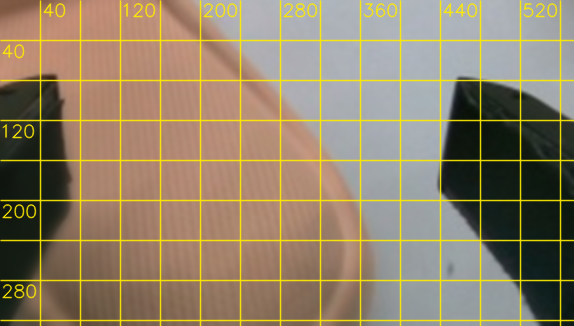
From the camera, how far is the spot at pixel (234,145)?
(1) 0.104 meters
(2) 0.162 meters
(2)
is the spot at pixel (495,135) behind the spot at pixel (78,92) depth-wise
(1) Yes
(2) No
(2)
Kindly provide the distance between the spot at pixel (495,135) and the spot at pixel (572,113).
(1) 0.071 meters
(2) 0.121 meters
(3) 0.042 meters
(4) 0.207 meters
(2)
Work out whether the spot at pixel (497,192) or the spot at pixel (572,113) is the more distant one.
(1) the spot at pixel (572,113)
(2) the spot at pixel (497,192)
(1)
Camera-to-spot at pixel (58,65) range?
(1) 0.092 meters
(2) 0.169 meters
(2)
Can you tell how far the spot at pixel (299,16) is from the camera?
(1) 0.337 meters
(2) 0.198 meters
(2)
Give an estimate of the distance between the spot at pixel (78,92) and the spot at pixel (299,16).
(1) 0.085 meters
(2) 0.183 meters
(1)
